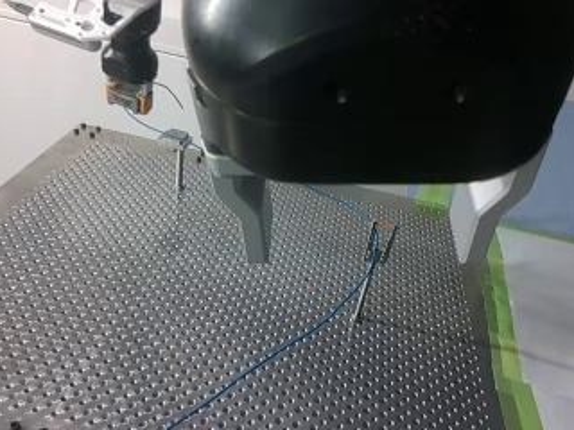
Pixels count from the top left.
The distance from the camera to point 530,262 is 97.7 cm.
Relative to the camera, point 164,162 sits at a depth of 106.2 cm.
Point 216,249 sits 85.7 cm from the camera.
